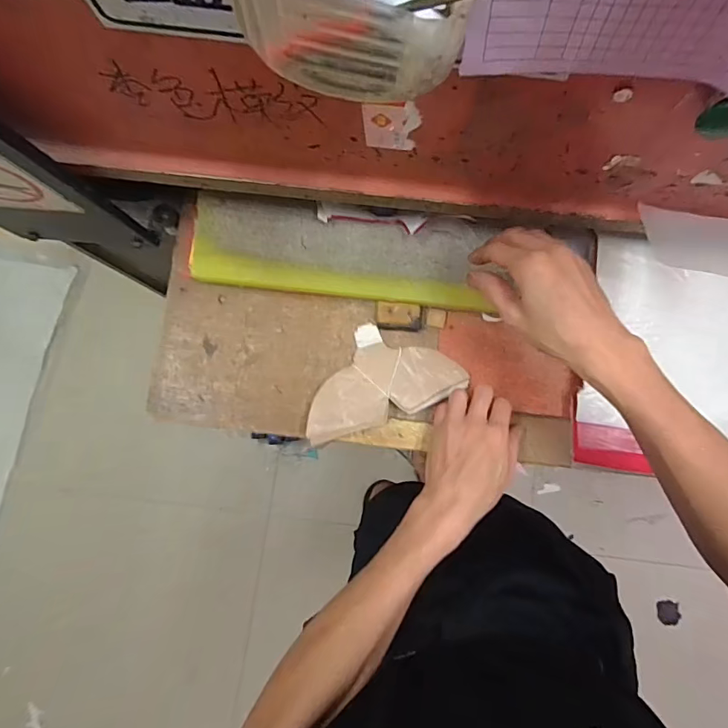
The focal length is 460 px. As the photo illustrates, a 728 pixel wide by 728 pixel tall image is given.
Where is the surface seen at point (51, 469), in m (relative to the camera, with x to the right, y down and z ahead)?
(-0.952, 0.323, 1.549)

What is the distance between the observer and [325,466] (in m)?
1.489

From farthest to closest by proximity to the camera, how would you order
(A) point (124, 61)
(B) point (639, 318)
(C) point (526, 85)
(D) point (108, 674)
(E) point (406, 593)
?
(D) point (108, 674), (B) point (639, 318), (E) point (406, 593), (A) point (124, 61), (C) point (526, 85)

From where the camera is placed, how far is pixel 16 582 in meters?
1.501

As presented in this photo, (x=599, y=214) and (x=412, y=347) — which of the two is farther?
(x=412, y=347)

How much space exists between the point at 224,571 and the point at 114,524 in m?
0.403

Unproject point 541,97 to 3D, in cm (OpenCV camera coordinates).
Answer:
(12.5, -18.6, 30.3)

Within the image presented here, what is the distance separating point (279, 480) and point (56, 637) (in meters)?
0.791

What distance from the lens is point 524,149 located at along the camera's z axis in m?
0.361

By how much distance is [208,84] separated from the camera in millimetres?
343

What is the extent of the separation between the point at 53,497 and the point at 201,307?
1344 mm

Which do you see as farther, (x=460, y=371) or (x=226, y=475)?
(x=226, y=475)

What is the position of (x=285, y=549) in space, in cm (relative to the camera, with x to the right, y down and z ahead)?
(-22.7, 56.1, 144.9)

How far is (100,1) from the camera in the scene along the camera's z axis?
285 millimetres

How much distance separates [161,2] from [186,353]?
344mm

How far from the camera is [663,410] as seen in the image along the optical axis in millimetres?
319

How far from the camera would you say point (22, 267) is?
143.6 centimetres

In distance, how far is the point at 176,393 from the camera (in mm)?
555

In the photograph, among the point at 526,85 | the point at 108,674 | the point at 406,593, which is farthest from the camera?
the point at 108,674

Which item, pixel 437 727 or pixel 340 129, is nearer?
pixel 437 727

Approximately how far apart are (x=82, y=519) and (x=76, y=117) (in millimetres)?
1494

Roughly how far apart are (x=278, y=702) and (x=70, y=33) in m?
0.507

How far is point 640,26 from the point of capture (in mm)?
231
